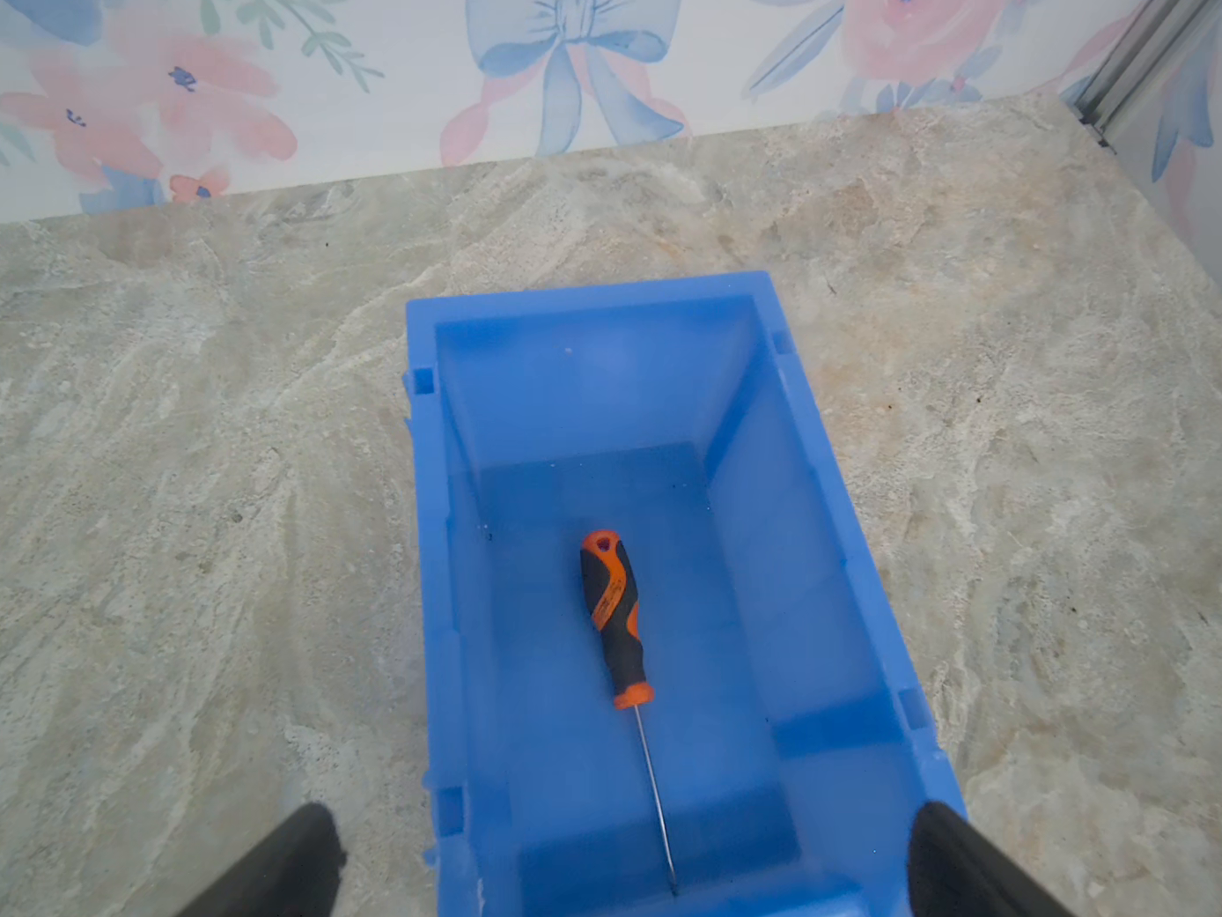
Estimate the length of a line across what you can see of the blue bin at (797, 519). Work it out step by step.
True span ≈ 15.1 cm
Edge pixels: (426, 661), (897, 624)
Apparent span = √((897 − 426)² + (661 − 624)²) = 472 px
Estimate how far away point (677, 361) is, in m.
0.277
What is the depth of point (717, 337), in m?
0.268
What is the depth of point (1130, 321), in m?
0.427
